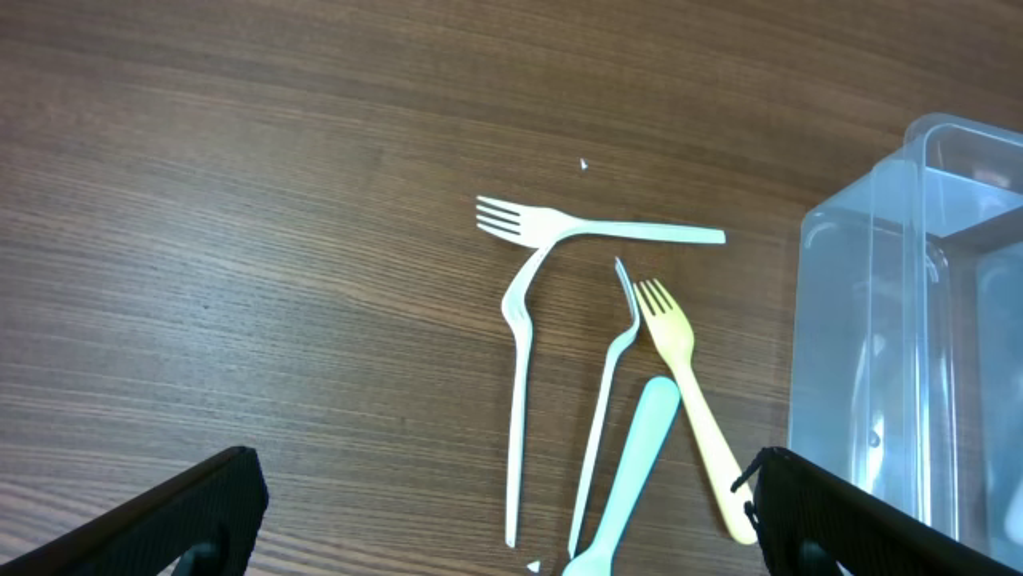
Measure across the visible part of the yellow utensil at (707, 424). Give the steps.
True size ~ 16.0 cm
Opposite edges: (651, 281), (754, 542)
Size in the image = sqrt((754 - 651)**2 + (542 - 281)**2) = 281 px
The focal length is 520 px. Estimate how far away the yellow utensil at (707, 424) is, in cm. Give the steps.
Depth = focal length * true size / size in the image = 520 * 16.0 / 281 = 29.6 cm
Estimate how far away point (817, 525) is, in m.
0.077
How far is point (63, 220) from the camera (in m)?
0.288
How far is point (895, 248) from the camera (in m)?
0.265
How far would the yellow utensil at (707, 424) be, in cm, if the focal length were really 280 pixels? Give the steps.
Depth = focal length * true size / size in the image = 280 * 16.0 / 281 = 15.9 cm
